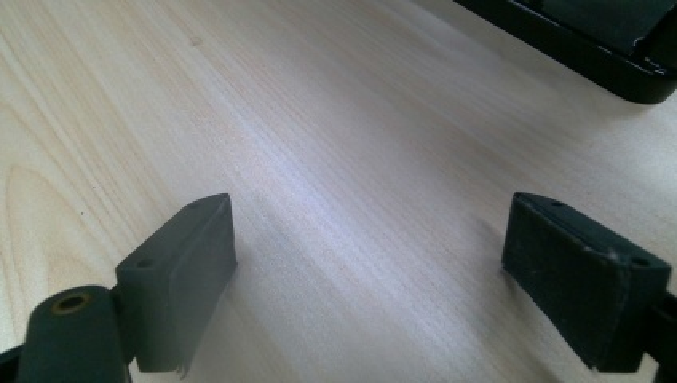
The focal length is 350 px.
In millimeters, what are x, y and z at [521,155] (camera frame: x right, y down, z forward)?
(63, -12, 120)

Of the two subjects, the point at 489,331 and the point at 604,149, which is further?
the point at 604,149

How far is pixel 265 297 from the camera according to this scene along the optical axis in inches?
3.87

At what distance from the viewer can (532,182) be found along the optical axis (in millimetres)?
114

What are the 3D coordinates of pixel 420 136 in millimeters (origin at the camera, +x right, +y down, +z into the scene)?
(30, -20, 124)

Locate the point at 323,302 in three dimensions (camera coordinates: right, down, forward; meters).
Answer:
(-0.004, 0.031, 0.097)

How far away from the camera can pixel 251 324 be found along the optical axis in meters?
0.10

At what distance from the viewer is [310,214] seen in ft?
0.36

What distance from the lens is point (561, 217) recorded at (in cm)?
7.2

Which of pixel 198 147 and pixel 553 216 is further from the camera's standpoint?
pixel 198 147

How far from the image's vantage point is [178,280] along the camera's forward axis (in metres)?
0.06

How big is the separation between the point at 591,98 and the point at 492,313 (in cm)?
9.6

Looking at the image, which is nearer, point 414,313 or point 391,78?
point 414,313

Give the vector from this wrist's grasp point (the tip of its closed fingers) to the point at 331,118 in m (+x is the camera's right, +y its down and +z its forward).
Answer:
(-0.011, -0.033, 0.017)

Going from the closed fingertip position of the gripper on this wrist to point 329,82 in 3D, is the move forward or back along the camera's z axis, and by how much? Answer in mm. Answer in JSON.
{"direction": "forward", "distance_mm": 26}

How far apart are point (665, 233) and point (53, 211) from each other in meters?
0.19

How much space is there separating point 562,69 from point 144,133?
0.542ft

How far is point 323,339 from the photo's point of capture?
93 mm

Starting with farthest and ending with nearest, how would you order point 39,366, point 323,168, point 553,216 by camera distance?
point 323,168
point 553,216
point 39,366

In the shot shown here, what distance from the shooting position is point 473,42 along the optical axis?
0.15 metres

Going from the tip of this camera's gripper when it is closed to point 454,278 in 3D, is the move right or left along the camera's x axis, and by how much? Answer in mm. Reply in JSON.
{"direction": "right", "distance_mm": 25}

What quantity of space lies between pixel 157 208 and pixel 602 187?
0.478 feet

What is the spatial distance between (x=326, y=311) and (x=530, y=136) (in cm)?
9.4

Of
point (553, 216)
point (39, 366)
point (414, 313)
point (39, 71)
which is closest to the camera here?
point (39, 366)

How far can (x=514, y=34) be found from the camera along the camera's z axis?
149mm

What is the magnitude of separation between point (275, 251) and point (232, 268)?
13 mm

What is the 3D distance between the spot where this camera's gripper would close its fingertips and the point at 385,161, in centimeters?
1.9
